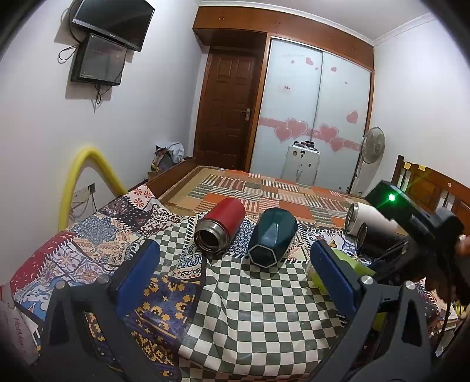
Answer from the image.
If the robot picked up the patterned patchwork cloth at column 97, row 235, it would carry it to the white cup at column 370, row 216 by moving it to the right in the frame.
The patterned patchwork cloth at column 97, row 235, as compared with the black cup at column 377, row 238, is found further to the left in the image.
The translation of the white cup at column 370, row 216 that puts it where the dark teal cup at column 273, row 236 is, in camera coordinates, is 254 mm to the left, 5 mm down and 80 mm back.
from the camera's view, the red cup at column 220, row 228 is, relative to the patterned patchwork cloth at column 97, row 235, on the right.
In terms of distance from the viewer, the green checked cloth at column 258, row 308 is, compared with the white cup at column 370, row 216, closer.
The patterned patchwork cloth at column 97, row 235, when compared with the green checked cloth at column 258, row 308 in the photo, sits on the left.
the patterned patchwork cloth at column 97, row 235 is the destination; in depth from the camera, the green checked cloth at column 258, row 308 goes farther
Considering only the image's vertical axis, the way the green checked cloth at column 258, row 308 lies from the dark teal cup at column 273, row 236 is down.
